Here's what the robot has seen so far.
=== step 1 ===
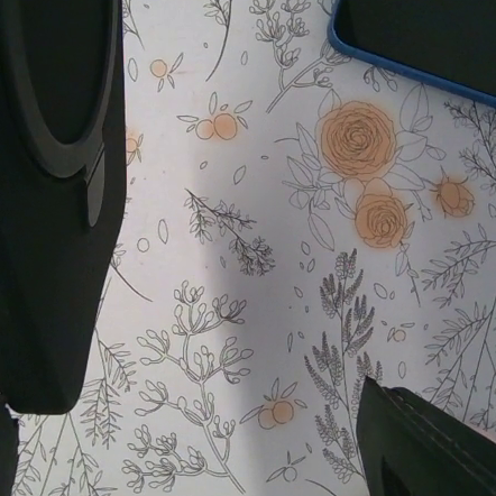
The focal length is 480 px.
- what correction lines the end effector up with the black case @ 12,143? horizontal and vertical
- Left: 1.0 in, then up: 2.2 in.
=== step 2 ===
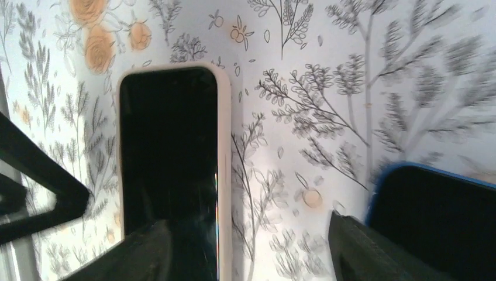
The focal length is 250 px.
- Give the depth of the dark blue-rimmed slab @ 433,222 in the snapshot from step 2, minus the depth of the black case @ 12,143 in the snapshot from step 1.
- 1.5 in.
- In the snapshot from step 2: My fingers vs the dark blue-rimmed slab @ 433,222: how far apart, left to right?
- Right: 2.9 in.
